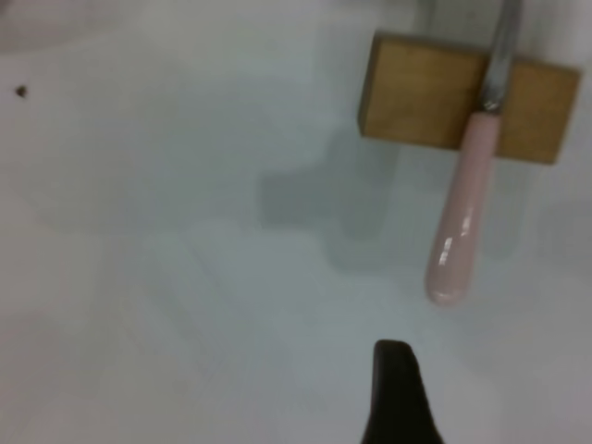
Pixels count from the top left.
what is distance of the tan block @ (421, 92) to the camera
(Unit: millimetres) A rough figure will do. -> 182
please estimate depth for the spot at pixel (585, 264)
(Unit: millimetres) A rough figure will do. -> 222
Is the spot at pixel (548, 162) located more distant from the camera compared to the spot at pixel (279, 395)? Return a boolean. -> False
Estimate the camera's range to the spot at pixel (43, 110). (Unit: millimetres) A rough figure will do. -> 216
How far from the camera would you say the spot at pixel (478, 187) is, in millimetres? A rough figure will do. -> 176
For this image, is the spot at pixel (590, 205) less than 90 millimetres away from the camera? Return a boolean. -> False
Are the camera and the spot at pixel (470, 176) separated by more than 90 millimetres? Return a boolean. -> True
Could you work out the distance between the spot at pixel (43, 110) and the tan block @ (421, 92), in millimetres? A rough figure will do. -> 140
